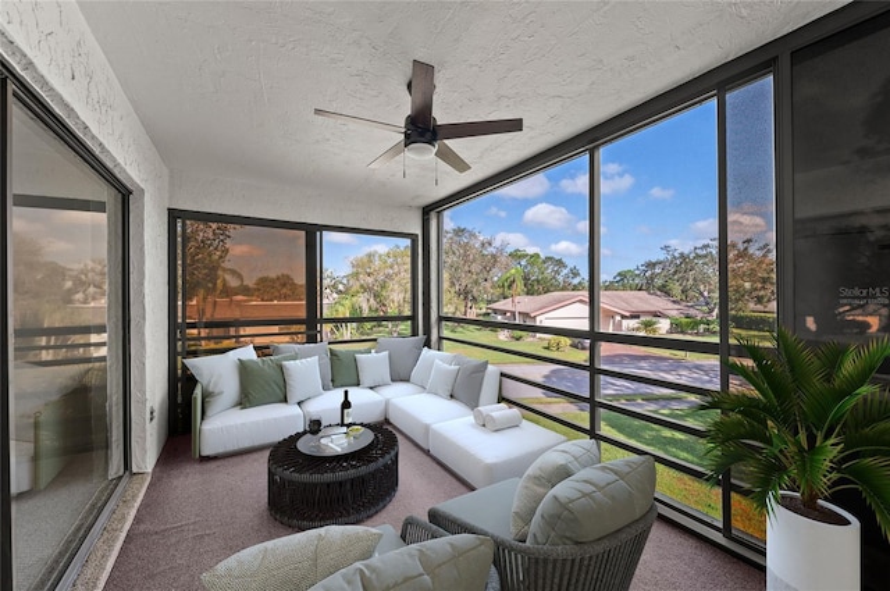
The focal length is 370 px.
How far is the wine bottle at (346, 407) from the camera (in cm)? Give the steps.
Edges: (346, 389), (345, 426)
Physical size ≈ 31.5 cm
Size in the image = √((346 − 345)² + (426 − 389)²) = 37 px
Distance from the camera = focal length × physical size / size in the image = 370 × 31.5 / 37 = 315.0 cm
